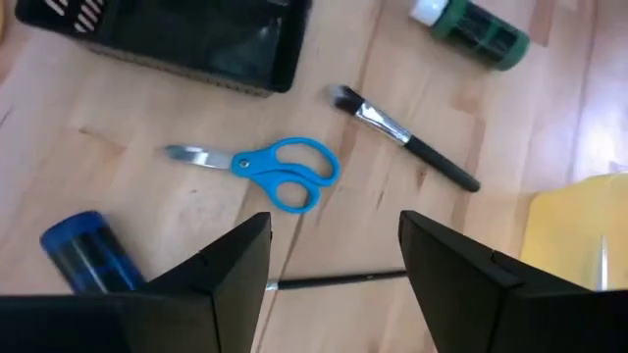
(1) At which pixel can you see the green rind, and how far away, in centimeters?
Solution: not in frame
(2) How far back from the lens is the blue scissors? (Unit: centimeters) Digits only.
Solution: 23.7
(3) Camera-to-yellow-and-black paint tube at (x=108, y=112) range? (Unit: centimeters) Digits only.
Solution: not in the image
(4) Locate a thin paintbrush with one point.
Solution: (x=338, y=280)
